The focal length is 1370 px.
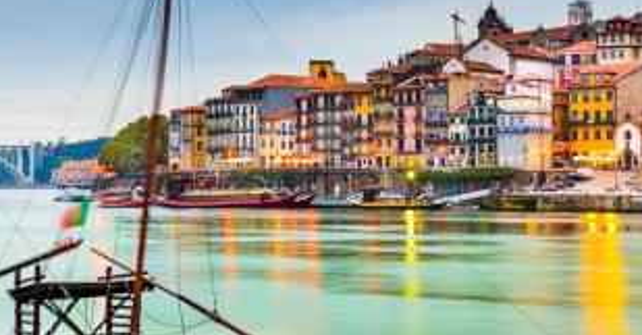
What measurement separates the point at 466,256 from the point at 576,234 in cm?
1943

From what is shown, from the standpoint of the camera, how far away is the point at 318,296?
44286mm

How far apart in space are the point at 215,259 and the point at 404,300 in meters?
20.8

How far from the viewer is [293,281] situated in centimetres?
4953

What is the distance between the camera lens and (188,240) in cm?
7778

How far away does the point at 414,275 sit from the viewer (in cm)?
5195

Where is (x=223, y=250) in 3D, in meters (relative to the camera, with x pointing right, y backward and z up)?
(-4.86, -68.13, -4.14)

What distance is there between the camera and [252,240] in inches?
3014

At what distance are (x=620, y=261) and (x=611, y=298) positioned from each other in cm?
1619

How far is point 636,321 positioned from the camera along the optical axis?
3790 centimetres

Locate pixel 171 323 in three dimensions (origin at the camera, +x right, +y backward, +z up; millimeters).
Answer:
(-3856, -35240, -4019)

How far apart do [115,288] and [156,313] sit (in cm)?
1613

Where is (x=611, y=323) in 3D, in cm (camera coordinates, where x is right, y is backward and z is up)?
(784, -3740, -421)

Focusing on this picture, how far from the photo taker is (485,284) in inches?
1893

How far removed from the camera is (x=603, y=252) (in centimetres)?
6466

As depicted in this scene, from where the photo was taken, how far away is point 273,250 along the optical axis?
66805mm
